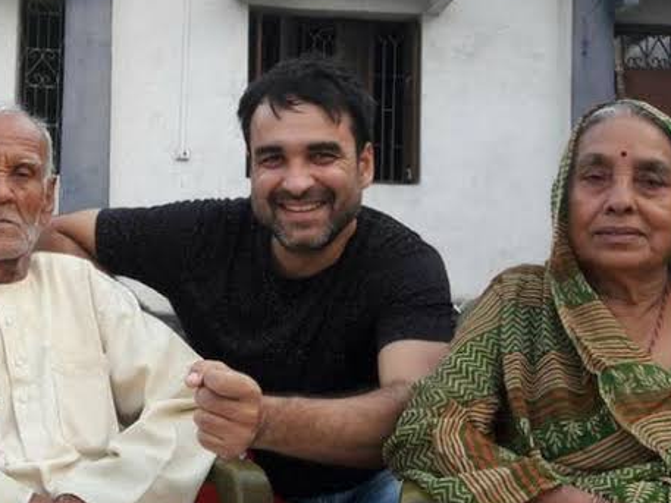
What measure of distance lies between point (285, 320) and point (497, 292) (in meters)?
0.55

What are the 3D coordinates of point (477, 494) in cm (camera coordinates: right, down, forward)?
(28, 47, 225)

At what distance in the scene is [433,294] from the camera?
2.78 metres

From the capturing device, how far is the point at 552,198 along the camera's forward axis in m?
2.64

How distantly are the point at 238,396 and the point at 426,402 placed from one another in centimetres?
40

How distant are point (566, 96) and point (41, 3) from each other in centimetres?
378

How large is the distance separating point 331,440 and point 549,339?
520 millimetres

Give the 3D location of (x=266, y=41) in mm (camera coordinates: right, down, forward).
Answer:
(-494, -1503, 8246)

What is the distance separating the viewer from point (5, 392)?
8.70 ft

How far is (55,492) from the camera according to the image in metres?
2.51

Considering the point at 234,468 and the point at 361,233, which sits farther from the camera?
the point at 361,233

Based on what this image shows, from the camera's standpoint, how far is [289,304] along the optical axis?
287cm

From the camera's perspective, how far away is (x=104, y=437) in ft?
8.77

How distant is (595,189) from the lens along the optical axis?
2.55m

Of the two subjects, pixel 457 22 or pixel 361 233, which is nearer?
pixel 361 233

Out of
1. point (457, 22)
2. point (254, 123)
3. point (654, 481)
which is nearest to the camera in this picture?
point (654, 481)

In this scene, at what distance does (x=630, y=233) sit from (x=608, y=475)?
20.6 inches

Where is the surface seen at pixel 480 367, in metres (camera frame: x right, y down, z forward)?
(0.31, 0.25, 2.46)

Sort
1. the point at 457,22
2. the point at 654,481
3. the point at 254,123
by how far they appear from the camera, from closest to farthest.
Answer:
the point at 654,481, the point at 254,123, the point at 457,22

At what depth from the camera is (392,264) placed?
2.83m

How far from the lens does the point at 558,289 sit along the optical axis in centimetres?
254

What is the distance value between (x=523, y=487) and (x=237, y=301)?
0.96 metres

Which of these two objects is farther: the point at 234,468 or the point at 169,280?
the point at 169,280
